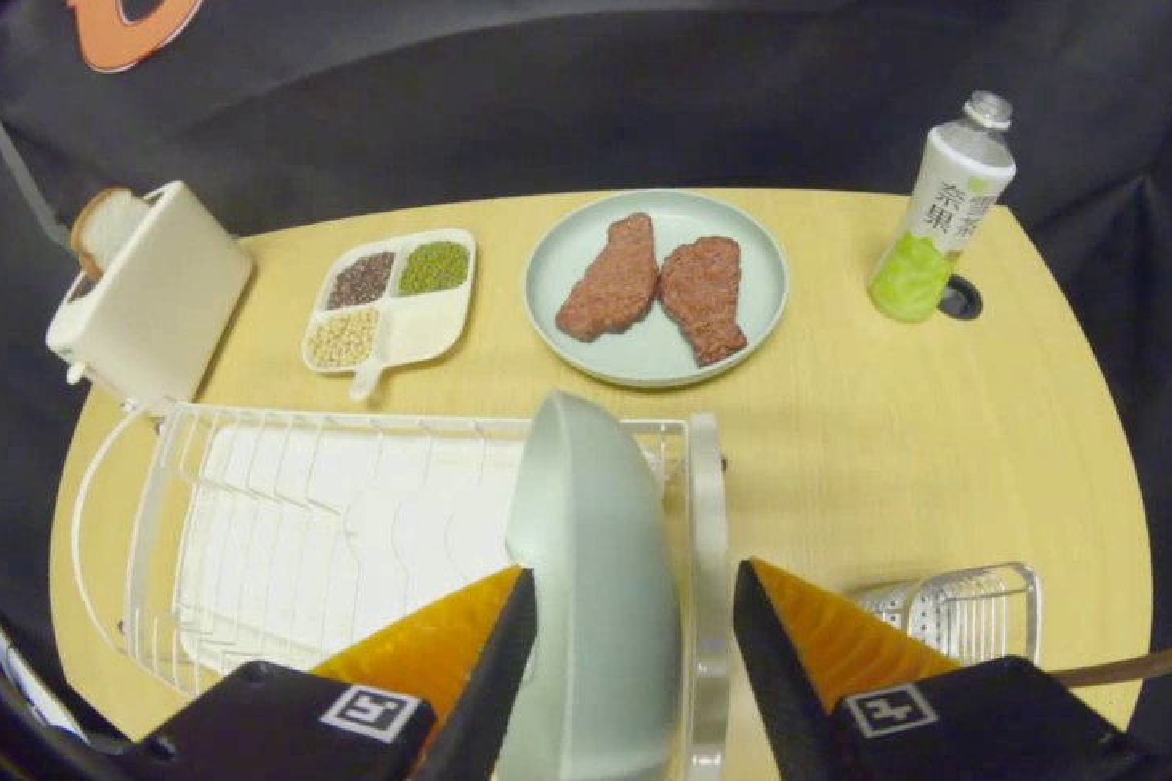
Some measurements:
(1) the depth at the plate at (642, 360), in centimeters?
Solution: 39.0 cm.
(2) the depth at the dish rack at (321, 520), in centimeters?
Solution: 31.6 cm.
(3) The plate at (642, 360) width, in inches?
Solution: 8.6 in.
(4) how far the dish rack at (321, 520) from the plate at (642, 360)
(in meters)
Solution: 0.285 m.
